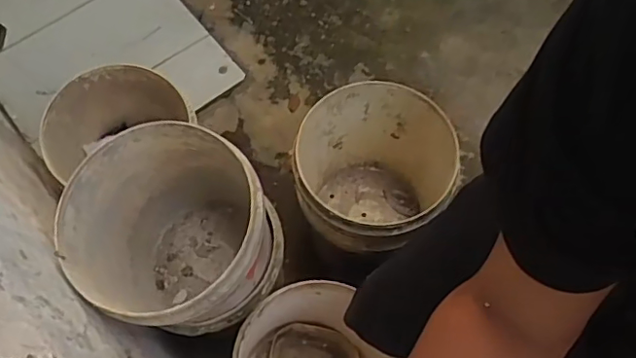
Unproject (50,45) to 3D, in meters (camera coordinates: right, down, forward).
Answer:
(-0.853, -0.426, 1.741)

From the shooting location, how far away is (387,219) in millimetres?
1399

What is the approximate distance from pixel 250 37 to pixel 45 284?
3.958ft

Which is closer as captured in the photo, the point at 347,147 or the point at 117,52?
the point at 347,147

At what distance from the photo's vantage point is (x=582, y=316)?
14.87 inches

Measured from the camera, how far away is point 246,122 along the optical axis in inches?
64.79

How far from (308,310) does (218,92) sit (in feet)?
2.604

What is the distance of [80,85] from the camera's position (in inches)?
48.45

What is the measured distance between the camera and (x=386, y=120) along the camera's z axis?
1239 millimetres

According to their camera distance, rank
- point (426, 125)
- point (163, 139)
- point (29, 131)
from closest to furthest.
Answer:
point (163, 139)
point (426, 125)
point (29, 131)

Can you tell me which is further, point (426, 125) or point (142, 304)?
point (426, 125)

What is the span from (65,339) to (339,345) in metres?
0.824

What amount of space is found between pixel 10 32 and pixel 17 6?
0.355ft

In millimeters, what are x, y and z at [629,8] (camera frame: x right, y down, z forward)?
(135, -74, 236)

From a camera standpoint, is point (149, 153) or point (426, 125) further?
point (426, 125)

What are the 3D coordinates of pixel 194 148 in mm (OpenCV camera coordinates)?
(-219, -55, 974)

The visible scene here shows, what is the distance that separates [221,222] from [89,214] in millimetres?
331

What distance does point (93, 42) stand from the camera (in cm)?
174.7

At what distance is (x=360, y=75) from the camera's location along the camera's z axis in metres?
1.707

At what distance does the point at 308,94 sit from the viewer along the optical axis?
1699mm

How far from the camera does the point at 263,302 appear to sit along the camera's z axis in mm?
1015

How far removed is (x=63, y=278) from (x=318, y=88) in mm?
1083

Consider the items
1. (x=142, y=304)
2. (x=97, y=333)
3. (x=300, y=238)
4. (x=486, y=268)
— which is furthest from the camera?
(x=300, y=238)
